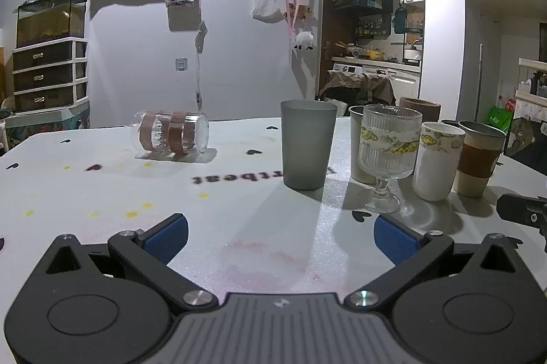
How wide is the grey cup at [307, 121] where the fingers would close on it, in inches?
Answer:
roughly 2.6 in
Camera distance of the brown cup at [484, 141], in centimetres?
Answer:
32.4 cm, roughly.
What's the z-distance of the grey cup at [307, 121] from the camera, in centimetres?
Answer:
Its depth is about 34.7 cm.
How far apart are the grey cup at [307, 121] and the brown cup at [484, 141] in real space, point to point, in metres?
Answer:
Best guess: 0.257 m.
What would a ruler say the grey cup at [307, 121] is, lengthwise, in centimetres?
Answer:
12.9 cm or so.
